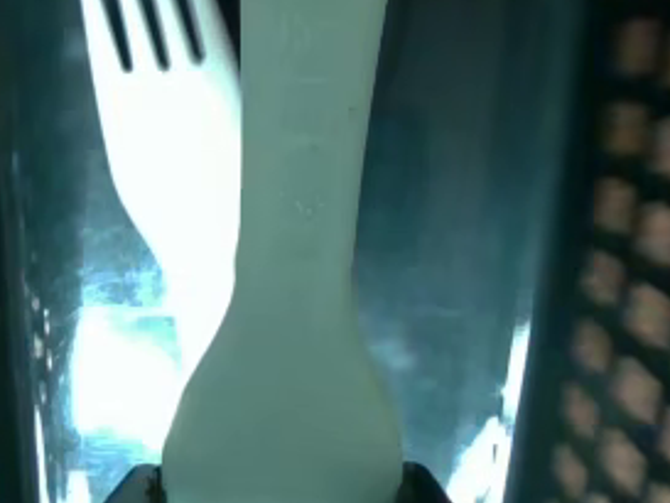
Give me the depth of the point at x=595, y=126.
0.133m

How far does the camera sit from the point at x=413, y=398?
0.161m

What distance is the point at x=96, y=447 from the camera at?
0.159m

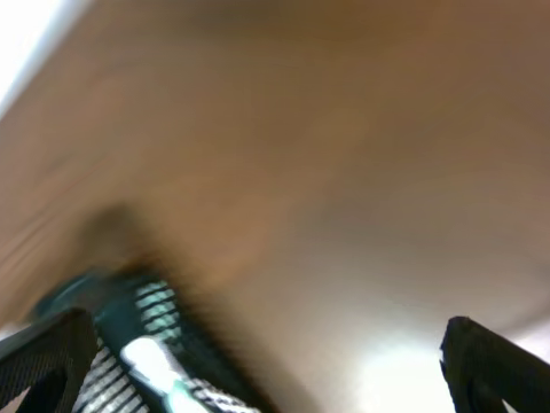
Give me the depth of the point at x=395, y=41.
0.327m

How far does the camera sit from the point at x=235, y=232?
0.375m

What distance is the point at x=272, y=251 from the camera at?
0.367m

